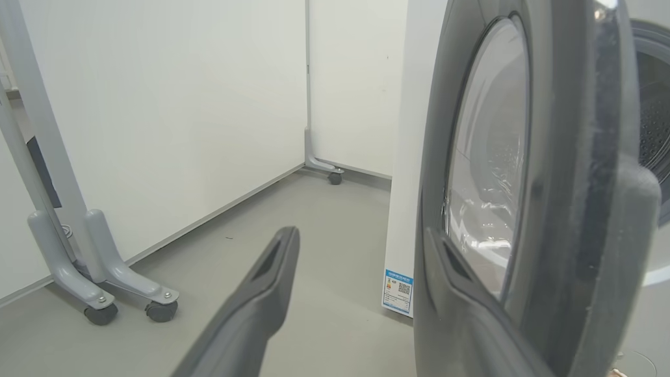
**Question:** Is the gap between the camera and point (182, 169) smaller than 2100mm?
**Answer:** yes

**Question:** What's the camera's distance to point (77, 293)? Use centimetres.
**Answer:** 64.3cm

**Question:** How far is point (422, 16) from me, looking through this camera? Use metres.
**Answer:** 0.437m

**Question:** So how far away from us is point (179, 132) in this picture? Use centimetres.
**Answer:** 88.5cm

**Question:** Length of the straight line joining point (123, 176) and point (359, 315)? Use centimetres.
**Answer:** 64.0cm

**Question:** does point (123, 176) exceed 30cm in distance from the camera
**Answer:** yes

